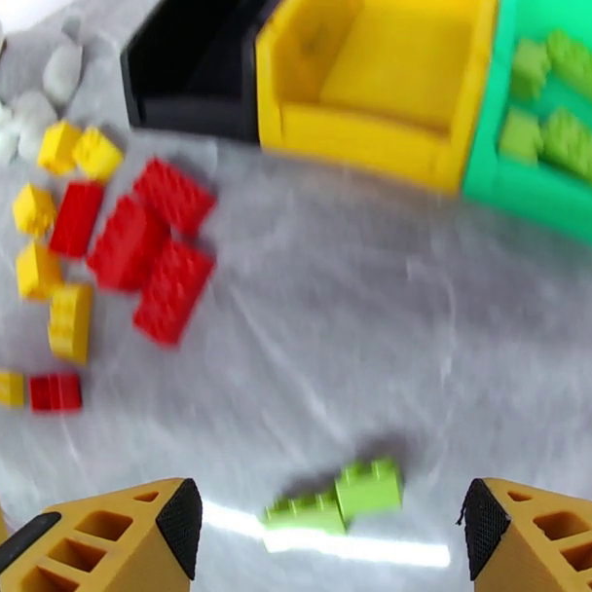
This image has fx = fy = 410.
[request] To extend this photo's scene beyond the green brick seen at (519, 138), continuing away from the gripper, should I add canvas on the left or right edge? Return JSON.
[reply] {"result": "right"}
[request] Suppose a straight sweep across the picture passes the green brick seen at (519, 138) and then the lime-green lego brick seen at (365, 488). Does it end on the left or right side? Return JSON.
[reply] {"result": "left"}
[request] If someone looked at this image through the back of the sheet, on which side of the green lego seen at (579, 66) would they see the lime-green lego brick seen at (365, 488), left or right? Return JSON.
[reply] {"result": "right"}
